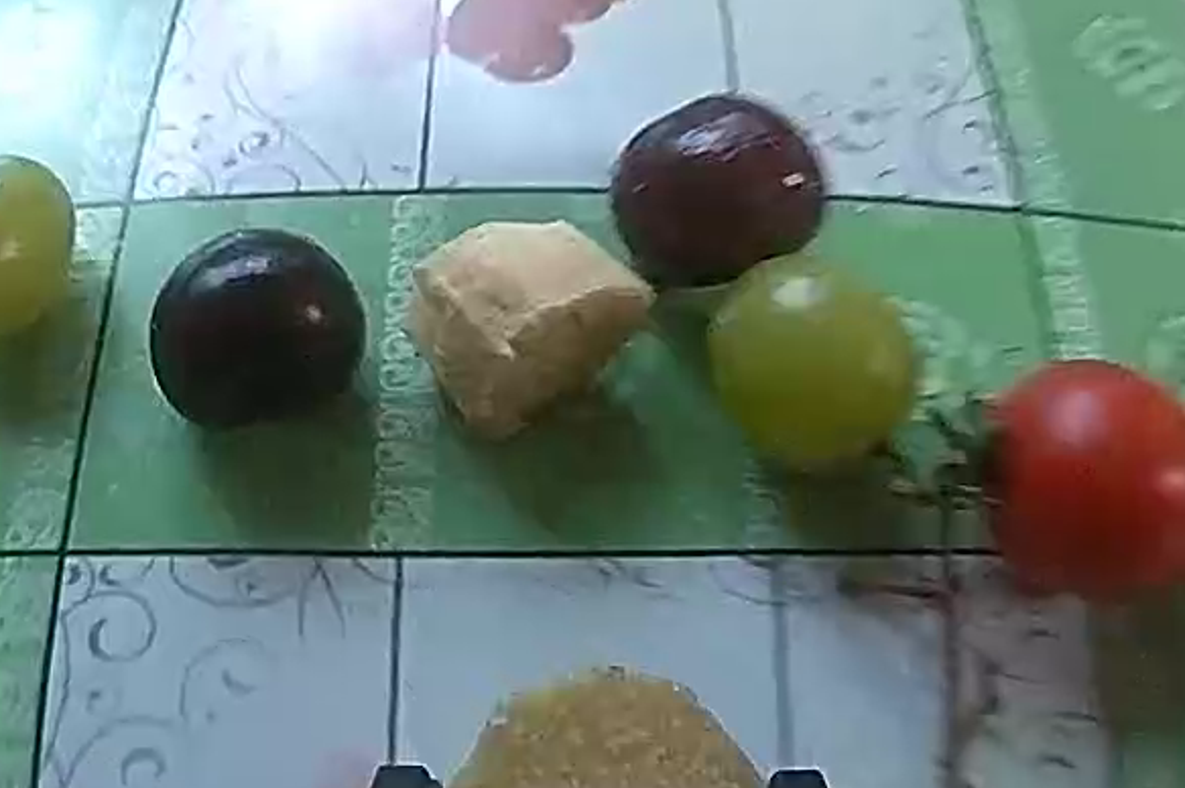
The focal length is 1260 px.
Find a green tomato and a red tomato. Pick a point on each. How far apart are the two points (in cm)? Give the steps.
Green tomato: at (805, 348), depth ≈ 15.5 cm
Red tomato: at (1098, 476), depth ≈ 14.7 cm
Gap in the image plane ≈ 4.0 cm
Depth gap = 15.5 - 14.7 = 0.8 cm
Distance = √(gap in the image plane² + depth gap²) = √(4.0² + 0.8²) = 4.1 cm
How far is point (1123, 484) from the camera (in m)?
0.148
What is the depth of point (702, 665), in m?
0.160
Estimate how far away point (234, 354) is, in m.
0.155
